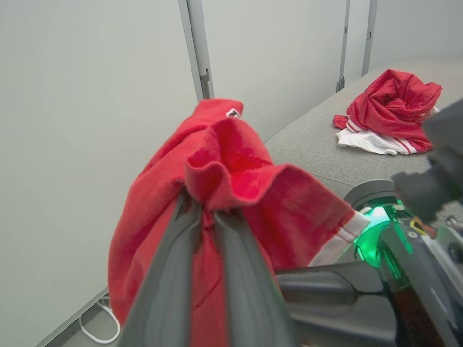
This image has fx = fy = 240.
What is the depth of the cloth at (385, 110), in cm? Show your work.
True size ≈ 15.4 cm
Edges: (379, 153), (392, 70)
Size in pixels = √((392 - 379)² + (153 - 70)²) = 84 px
Depth = focal length · true size / size in pixels = 240 · 15.4 / 84 = 44.0 cm
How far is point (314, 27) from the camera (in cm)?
105.9
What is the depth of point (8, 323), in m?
0.459
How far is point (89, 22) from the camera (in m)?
0.440
